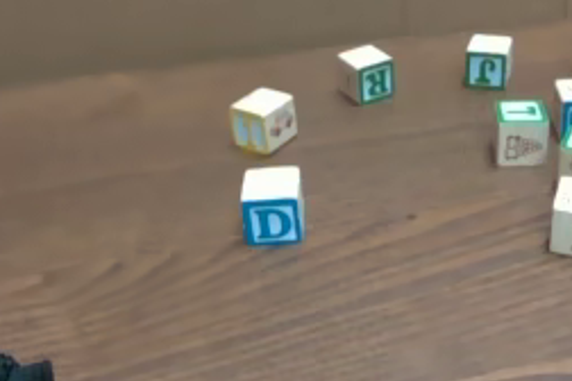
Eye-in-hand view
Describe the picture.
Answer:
Several toy blocks with coloured letters and pictures are scattered on a brown wood-grain surface, with some cut off at the right edge.
Judging by the image, how wide do you think the blue-D cube at (271, 207) is?
Answer:
Best guess: 3.2 centimeters.
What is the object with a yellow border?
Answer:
A toy alphabet block
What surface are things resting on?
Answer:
They are resting on a brown wood-grain surface.
camera to the blue-D cube at (271, 207) distance pls
Answer:
About 38.7 centimeters.
